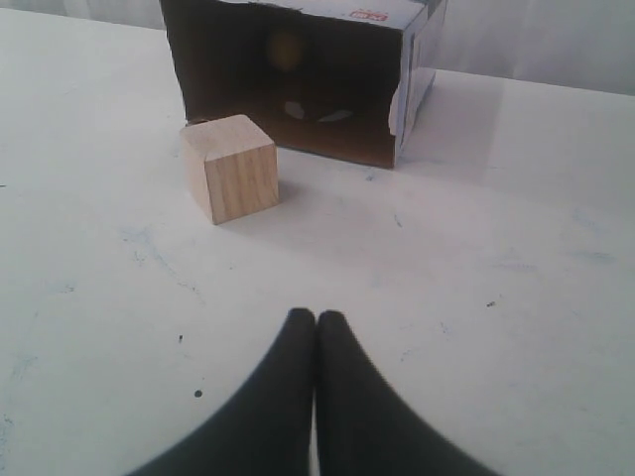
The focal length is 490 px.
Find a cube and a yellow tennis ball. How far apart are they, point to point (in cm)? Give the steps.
Cube: at (231, 167), depth ≈ 37.6 cm
Yellow tennis ball: at (286, 47), depth ≈ 44.3 cm
Difference across the image ≈ 12.1 cm
Depth difference = 44.3 − 37.6 = 6.7 cm
Distance = √(difference across the image² + depth difference²) = √(12.1² + 6.7²) = 13.8 cm
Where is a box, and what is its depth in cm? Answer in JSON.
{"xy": [298, 80], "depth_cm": 45.9}
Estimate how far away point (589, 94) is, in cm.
61.5
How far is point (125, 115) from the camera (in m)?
0.553
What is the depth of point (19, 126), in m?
0.528
